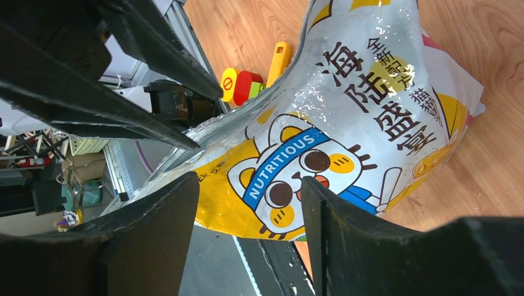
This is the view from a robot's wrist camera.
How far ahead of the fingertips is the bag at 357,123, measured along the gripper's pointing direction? 5.6 cm.
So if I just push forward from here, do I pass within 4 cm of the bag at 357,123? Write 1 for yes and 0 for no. 0
